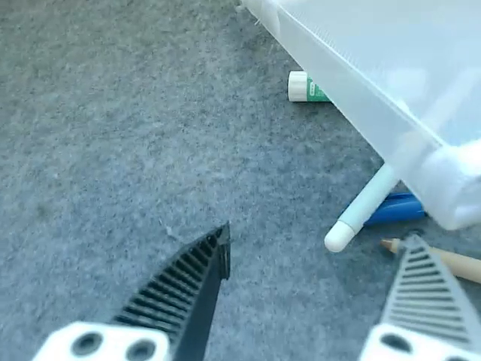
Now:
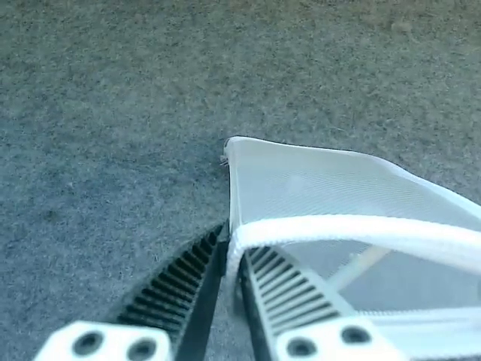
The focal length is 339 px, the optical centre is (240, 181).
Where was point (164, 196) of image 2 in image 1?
[154, 154]
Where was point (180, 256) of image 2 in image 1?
on the gripper
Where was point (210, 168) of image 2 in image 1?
[197, 106]
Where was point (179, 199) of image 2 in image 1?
[171, 151]
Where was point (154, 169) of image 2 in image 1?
[137, 130]
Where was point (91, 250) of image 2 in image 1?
[90, 236]
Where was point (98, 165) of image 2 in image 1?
[79, 147]
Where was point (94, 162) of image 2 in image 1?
[74, 145]
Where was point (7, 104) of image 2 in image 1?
out of view
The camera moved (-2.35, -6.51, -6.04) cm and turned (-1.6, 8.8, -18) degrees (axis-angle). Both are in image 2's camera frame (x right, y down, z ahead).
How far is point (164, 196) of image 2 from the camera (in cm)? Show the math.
Same point in image 1: (154, 154)
Lens distortion: small
Corrected for the turn = (154, 154) rotated by (1.6, -8.8, 18) degrees = (111, 108)
Shift in y = 108 - 196 = -88 px
Pixels from centre = 108 - 181 = -73 px
Depth = (focal length * move down - pixels from centre * move ahead) / shift = (339 * (-6.51) - (-73) * (-6.04)) / (-88) = (-2206.89 - 440.92) / (-88) = -2647.81 / (-88) = 30.1 cm
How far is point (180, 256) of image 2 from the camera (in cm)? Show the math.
Same point in image 1: it moves with the camera, so can't triangulate
Depth: about 11.2 cm
